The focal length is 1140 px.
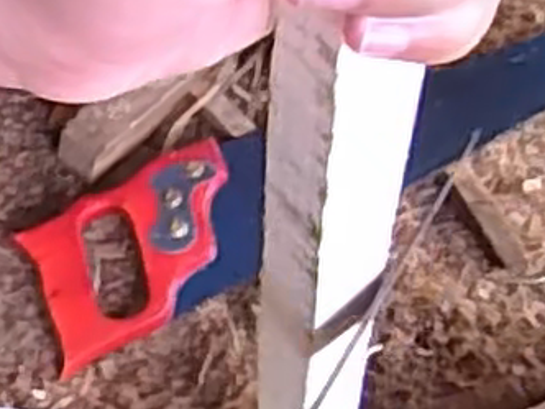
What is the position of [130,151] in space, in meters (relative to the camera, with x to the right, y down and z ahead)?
(-0.087, -0.033, 0.700)

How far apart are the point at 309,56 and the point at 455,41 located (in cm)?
3.3

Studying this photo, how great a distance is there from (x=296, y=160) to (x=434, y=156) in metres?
0.440

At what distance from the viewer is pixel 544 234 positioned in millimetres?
697

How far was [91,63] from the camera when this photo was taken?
8.27 inches

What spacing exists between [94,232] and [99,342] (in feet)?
0.244

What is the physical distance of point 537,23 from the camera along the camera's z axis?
764 mm

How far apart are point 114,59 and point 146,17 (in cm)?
1.8

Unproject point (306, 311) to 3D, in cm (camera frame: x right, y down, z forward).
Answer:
(0.9, 3.0, 32.3)

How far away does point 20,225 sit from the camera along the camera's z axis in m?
0.674

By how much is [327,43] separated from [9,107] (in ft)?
1.644

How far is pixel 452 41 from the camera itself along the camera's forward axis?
22.6 centimetres

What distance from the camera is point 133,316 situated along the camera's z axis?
644 millimetres

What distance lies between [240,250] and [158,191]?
60 millimetres

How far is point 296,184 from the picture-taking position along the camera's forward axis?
28.2cm

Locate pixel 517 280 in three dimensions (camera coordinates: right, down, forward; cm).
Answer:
(13.9, 4.4, 67.7)

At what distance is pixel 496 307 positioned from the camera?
666mm

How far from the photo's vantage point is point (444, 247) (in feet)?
2.239
